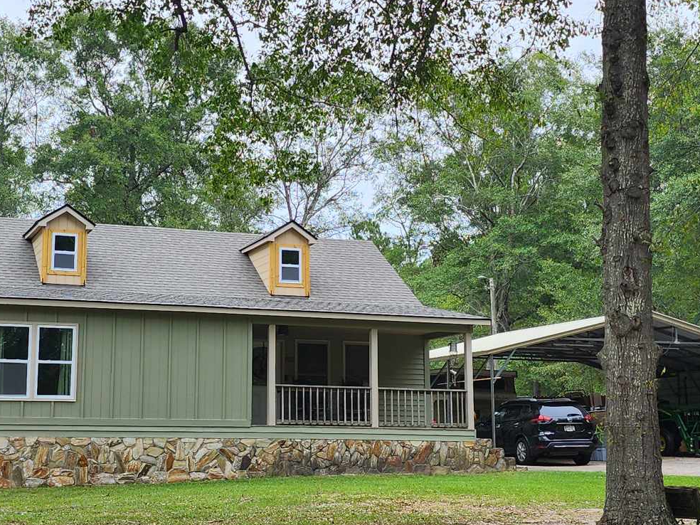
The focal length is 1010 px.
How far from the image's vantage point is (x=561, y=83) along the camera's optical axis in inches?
1469

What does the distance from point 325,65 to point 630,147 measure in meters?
3.72

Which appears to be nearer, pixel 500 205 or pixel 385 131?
pixel 385 131

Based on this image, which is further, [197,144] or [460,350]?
[197,144]

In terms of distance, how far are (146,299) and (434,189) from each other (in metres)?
23.3

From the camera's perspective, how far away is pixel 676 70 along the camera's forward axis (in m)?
11.4

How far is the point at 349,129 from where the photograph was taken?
13.4m

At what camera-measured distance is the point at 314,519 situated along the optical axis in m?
11.0

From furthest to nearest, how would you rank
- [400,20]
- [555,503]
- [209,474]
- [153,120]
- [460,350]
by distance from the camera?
1. [153,120]
2. [460,350]
3. [209,474]
4. [555,503]
5. [400,20]

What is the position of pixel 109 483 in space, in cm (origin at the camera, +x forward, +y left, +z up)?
(1747, 424, -390)

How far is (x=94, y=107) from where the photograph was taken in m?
35.4

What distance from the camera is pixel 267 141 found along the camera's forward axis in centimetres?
1188

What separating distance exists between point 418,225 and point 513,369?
34.2 ft

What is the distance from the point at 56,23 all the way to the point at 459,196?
29922 mm

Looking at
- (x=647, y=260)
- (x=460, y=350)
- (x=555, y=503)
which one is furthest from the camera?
(x=460, y=350)

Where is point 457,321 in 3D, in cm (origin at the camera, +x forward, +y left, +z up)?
(2080, -217, -120)

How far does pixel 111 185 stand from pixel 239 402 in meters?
16.6

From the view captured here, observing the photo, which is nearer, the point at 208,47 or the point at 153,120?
the point at 208,47

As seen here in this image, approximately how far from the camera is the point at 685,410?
29.2 metres

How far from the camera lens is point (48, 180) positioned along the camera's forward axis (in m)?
34.8

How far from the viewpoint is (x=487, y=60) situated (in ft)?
37.5

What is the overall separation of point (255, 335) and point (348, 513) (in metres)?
10.6

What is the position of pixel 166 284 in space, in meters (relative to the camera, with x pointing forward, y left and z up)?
(19.83, 3.67, -0.43)
